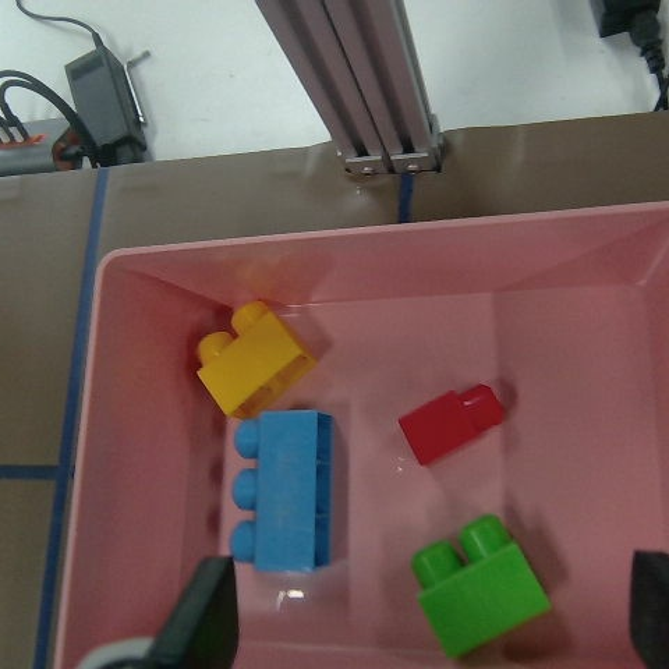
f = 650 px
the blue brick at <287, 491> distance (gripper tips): 9.5 in
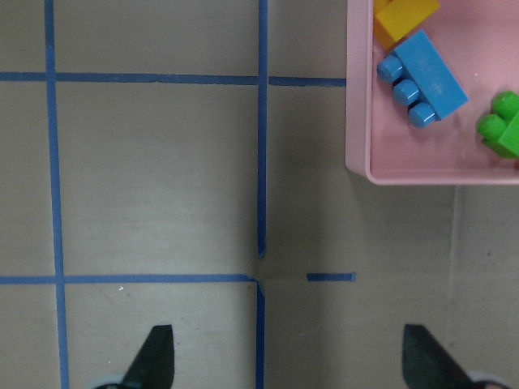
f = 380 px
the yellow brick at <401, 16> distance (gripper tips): 14.8 in
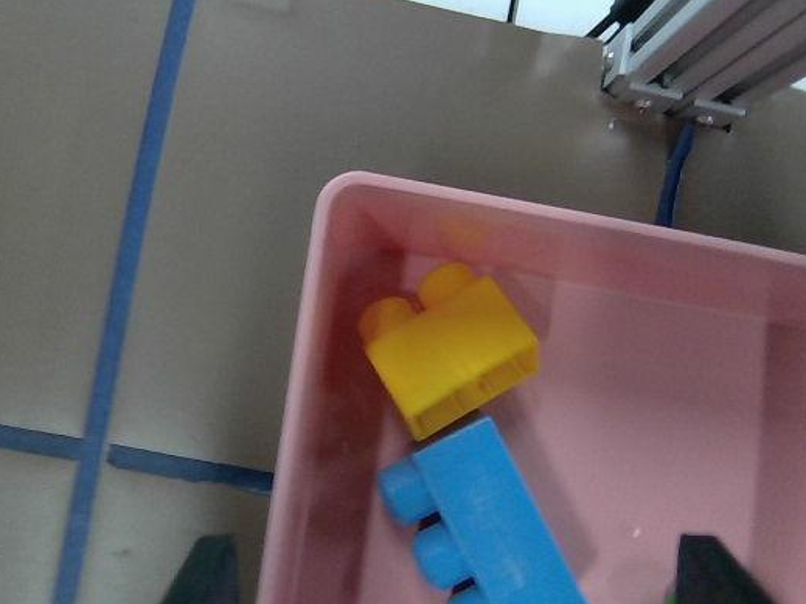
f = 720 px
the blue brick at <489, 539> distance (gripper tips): 6.0 in
